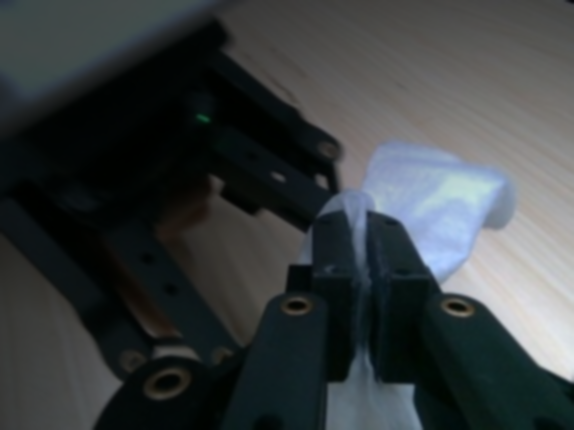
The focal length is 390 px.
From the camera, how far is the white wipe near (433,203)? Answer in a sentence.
It's roughly 11.1 centimeters from the lens.
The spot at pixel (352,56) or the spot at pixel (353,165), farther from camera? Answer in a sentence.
The spot at pixel (352,56) lies farther out.
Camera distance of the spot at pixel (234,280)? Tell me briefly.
19.7 centimeters.
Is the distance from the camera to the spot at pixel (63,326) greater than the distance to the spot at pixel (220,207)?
no
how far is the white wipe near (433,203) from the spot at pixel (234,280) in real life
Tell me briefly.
Estimated: 11.6 centimeters.
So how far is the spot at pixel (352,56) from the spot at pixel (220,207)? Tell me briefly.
Around 19.7 centimeters, point to point.
